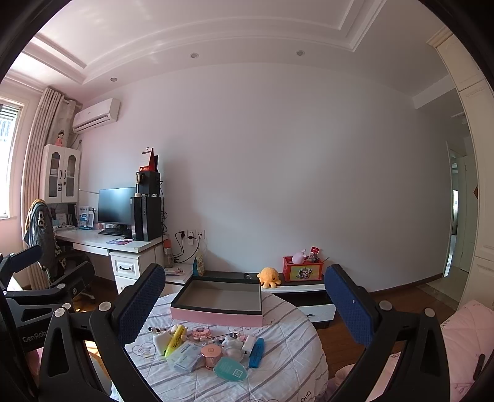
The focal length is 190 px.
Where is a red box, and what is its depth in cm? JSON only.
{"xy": [311, 270], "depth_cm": 146.4}
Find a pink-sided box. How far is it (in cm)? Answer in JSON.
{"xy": [227, 302], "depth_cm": 62.0}
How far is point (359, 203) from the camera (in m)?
1.632
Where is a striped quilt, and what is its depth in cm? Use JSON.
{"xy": [292, 371], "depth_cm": 29.3}
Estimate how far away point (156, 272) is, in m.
0.105
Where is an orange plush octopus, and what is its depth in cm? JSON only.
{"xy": [268, 277], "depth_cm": 140.1}
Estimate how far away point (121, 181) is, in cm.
173.1
